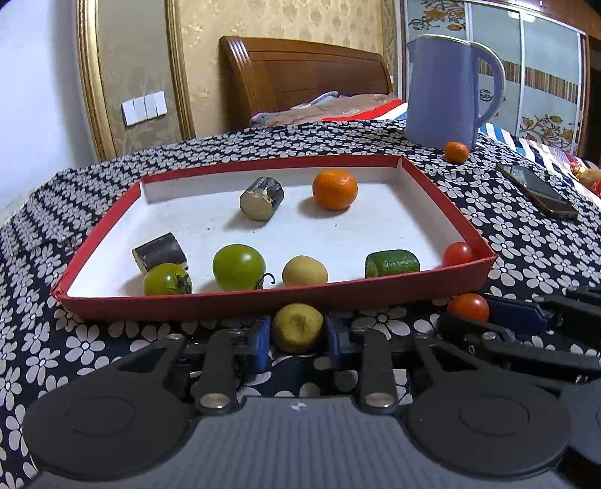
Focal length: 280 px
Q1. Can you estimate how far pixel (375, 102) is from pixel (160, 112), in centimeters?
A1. 125.2 centimeters

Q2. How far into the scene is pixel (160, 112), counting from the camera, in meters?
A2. 0.877 meters

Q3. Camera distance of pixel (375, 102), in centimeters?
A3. 152.6 centimeters

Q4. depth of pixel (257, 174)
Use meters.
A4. 0.309 meters

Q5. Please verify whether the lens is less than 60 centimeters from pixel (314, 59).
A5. No

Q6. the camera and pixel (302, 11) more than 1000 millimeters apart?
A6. Yes

